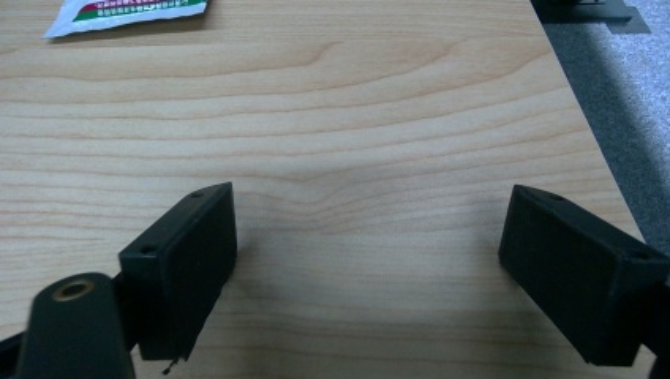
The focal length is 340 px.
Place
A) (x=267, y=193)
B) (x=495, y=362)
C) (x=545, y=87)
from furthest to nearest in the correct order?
(x=545, y=87)
(x=267, y=193)
(x=495, y=362)

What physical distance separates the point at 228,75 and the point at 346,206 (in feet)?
0.243

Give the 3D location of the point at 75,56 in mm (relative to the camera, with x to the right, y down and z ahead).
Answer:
(-109, -56, 143)

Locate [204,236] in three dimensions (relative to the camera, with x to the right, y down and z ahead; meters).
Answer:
(-0.028, 0.010, 0.073)

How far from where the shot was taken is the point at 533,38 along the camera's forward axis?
0.147 meters

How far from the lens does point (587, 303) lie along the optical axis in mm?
66

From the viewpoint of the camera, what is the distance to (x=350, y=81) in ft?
0.448

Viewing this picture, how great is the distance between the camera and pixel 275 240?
10.7cm

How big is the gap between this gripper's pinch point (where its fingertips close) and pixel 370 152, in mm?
22

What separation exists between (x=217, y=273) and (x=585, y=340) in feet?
0.255

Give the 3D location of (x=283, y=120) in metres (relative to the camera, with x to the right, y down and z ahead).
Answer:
(-0.019, -0.025, 0.128)

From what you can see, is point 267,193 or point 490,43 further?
point 490,43

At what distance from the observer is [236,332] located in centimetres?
9.5

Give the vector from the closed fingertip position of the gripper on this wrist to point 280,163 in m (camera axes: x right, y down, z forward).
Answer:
(-0.028, -0.015, 0.007)

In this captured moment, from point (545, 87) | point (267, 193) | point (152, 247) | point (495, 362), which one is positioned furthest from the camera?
point (545, 87)

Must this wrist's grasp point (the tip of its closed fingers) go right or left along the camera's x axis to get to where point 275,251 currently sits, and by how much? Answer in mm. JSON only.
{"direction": "left", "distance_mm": 27}

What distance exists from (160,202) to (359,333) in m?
0.076

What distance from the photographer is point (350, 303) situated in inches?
3.87

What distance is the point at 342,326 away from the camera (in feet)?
0.314

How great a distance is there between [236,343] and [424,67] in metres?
0.121

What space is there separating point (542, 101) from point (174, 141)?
0.458 ft

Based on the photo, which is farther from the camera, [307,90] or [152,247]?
[307,90]

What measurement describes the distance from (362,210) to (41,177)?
110 millimetres

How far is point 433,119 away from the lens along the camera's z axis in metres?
0.128

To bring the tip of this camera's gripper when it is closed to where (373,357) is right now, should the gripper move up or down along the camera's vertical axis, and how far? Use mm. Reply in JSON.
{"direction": "down", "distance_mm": 39}

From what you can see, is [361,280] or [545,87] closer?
[361,280]

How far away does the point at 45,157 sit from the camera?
0.120m
